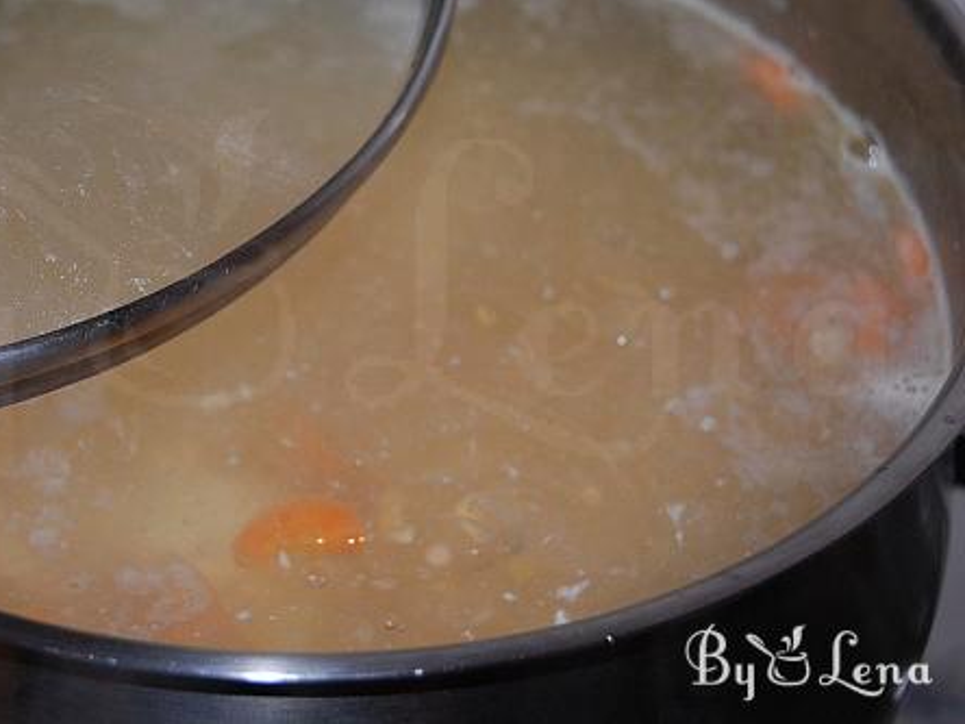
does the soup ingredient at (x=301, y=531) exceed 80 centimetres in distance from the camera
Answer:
no
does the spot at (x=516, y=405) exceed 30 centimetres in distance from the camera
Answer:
yes
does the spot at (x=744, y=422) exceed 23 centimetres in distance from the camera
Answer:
yes
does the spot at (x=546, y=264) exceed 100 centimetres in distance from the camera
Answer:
no
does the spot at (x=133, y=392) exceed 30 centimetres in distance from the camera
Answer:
yes
